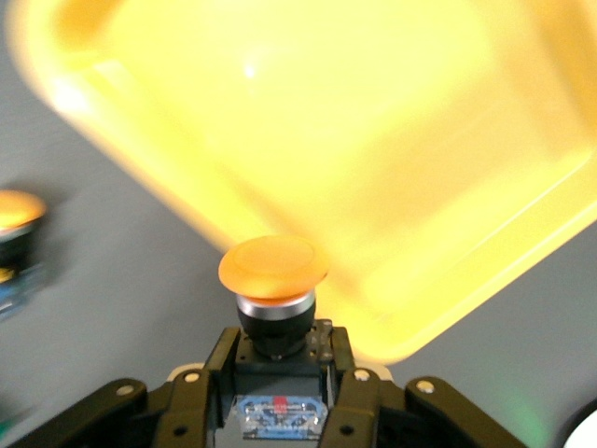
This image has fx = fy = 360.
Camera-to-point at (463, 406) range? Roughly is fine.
4 inches, roughly.
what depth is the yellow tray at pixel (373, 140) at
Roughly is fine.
Roughly 10 inches.
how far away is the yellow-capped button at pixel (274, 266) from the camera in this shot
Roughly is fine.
The yellow-capped button at pixel (274, 266) sits about 5 inches away.
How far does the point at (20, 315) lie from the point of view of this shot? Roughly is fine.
11 inches, roughly.
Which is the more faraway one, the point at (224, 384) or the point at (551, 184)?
It would be the point at (551, 184).
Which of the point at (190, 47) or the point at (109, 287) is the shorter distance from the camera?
That's the point at (190, 47).
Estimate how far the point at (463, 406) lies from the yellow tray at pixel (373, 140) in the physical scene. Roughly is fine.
Around 7 inches, point to point.
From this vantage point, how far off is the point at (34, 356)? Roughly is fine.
Roughly 11 inches from the viewpoint.
